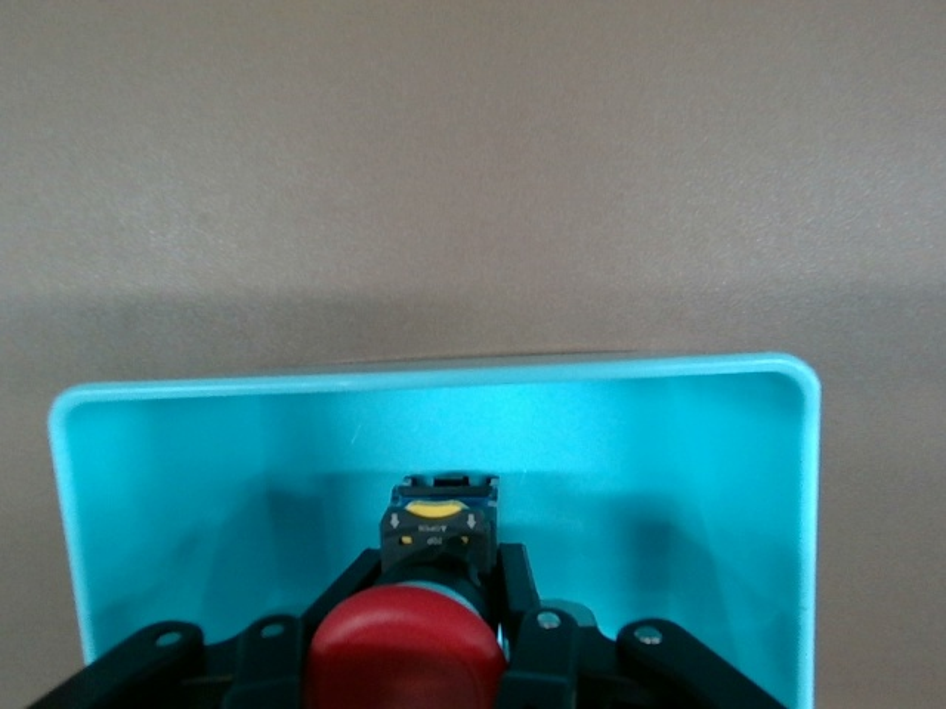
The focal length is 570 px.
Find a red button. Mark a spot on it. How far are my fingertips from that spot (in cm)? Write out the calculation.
Where the fingertips would meet: at (441, 577), depth ≈ 16.4 cm
Red button: at (404, 652), depth ≈ 10.1 cm
Ahead = object depth - fingertip depth = 10.1 - 16.4 = -6.3 cm
Right of the fingertips ≈ -0.3 cm
Down from the fingertips ≈ -1.1 cm
Total distance = √(ahead² + right² + down²) = √((-6.3)² + (-0.3)² + (-1.1)²) = 6.4 cm
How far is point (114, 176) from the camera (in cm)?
17.4
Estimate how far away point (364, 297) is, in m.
0.174
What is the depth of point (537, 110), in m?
0.165
